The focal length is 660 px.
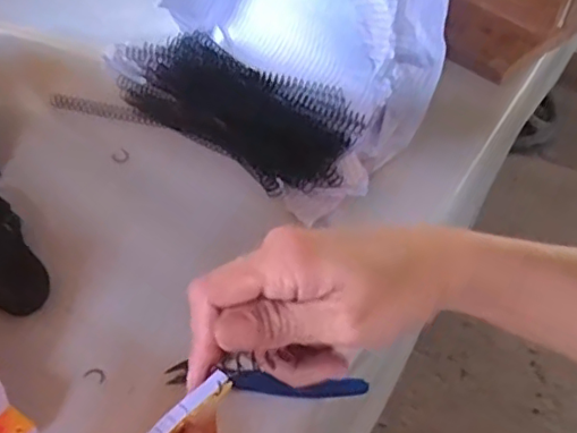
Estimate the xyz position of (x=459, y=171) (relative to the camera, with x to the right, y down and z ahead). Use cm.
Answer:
(18.3, -4.8, 70.7)

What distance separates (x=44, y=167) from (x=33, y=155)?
1.7cm

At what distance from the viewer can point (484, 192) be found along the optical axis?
0.735 meters

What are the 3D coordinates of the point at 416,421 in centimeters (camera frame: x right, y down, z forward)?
(23.6, 37.7, 121.8)

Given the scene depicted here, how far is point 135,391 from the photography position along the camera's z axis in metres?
0.411

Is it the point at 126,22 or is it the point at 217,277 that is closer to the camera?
the point at 217,277

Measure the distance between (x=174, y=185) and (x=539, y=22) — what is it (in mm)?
403

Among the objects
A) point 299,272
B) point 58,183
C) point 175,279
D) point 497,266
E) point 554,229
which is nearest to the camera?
point 299,272

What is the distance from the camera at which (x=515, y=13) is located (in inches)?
26.60

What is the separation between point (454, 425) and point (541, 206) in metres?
0.639

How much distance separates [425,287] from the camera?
0.277 metres

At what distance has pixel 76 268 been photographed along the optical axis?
477mm

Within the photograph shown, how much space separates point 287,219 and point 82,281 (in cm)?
16.1

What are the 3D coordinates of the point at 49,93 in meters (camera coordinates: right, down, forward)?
(-0.219, -0.113, 0.594)

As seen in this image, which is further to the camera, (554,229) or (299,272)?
(554,229)

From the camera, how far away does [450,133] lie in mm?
669

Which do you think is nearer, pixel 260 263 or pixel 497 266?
pixel 260 263

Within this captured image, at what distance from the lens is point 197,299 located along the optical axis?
0.262m

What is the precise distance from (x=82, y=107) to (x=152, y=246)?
0.567 feet

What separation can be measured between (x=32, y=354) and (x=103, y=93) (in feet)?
0.877

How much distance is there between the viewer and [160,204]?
0.522 meters

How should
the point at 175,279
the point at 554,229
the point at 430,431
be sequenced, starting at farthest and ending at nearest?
the point at 554,229, the point at 430,431, the point at 175,279

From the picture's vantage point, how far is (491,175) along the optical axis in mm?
719
